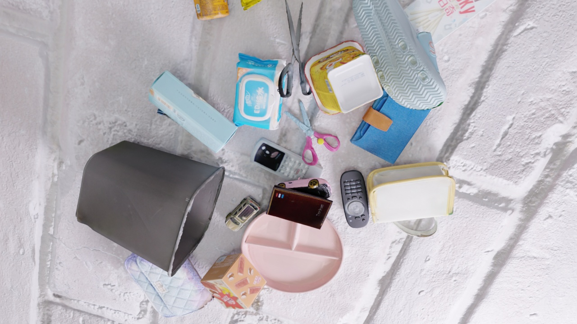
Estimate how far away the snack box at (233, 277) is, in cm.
92.2
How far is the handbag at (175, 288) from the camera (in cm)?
95.7
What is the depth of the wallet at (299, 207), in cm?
84.0
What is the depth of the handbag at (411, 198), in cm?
84.8
